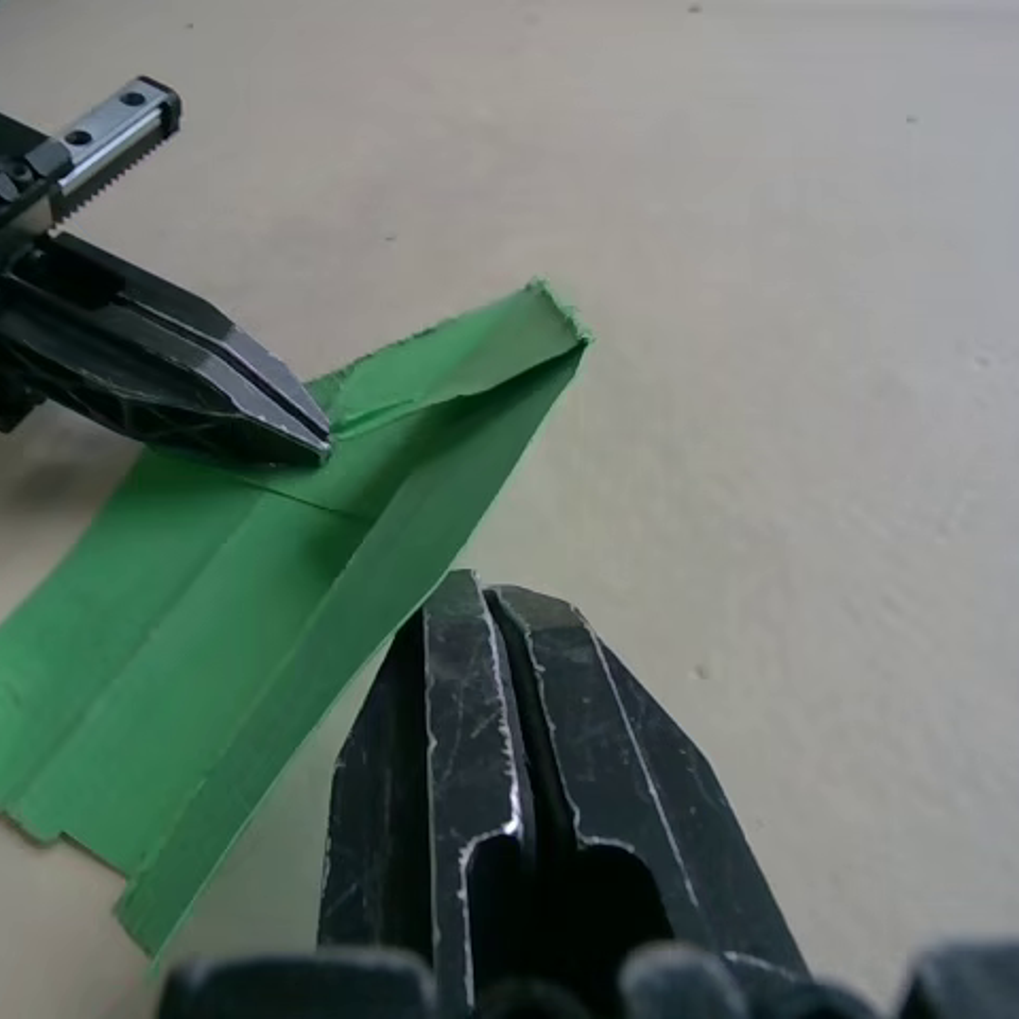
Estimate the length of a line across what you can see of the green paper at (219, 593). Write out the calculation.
True span ~ 13.3 cm
Edge pixels: (23, 828), (449, 321)
Span in the image = sqrt((449 - 23)**2 + (828 - 321)**2) = 662 px
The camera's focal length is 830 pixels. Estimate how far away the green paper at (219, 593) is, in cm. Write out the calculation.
Depth = focal length * true span / span in the image = 830 * 13.3 / 662 = 16.7 cm
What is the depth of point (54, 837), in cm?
14.6
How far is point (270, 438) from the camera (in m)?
0.171
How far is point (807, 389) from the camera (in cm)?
15.6
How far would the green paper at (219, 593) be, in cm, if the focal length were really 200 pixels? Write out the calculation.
Depth = focal length * true span / span in the image = 200 * 13.3 / 662 = 4.0 cm
